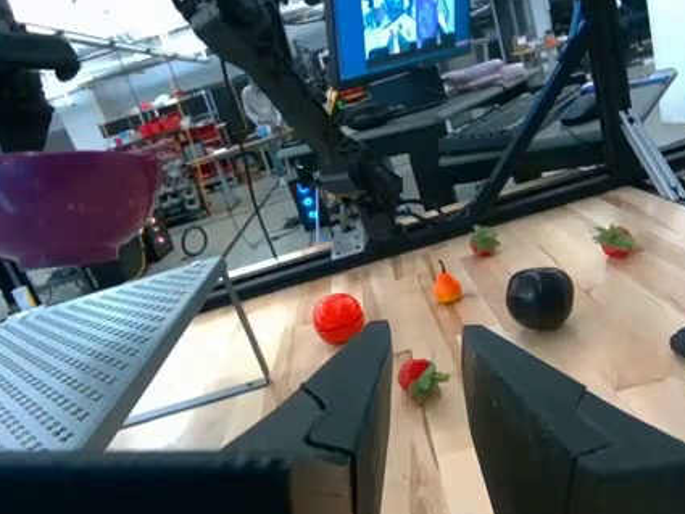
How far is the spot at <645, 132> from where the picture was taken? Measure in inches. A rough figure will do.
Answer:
Around 29 inches.
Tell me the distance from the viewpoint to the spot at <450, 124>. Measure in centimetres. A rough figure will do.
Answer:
Around 112 centimetres.
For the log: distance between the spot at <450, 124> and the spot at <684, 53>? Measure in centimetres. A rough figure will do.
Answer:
Around 323 centimetres.
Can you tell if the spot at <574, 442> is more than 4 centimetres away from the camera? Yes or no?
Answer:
Yes.
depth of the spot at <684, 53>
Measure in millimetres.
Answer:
Around 3343 millimetres.
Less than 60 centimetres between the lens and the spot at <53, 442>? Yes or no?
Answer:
Yes.
